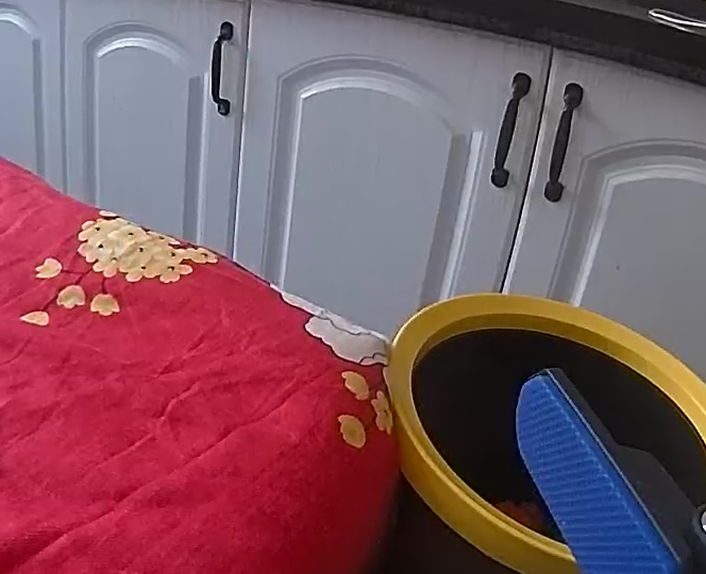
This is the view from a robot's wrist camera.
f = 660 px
State how much farther from the camera the spot at pixel <158, 111> is than the spot at pixel <555, 45>.
(A) 14.1 centimeters (B) 30.4 centimeters (C) 6.6 centimeters (D) 65.4 centimeters
Answer: B
What's the depth of the red floral tablecloth located at <31, 361> in this frame?
(A) 42.9 centimeters (B) 29.5 centimeters
Answer: B
If I'm looking through this camera, how far away is the spot at pixel <133, 443>?
(A) 26.7 centimeters (B) 44.8 centimeters (C) 15.9 centimeters
Answer: A
What's the spatial distance between the spot at pixel <85, 102> and the red floral tablecloth located at <31, 361>?
(A) 83.8 centimeters (B) 38.8 centimeters (C) 8.3 centimeters (D) 18.0 centimeters
Answer: A
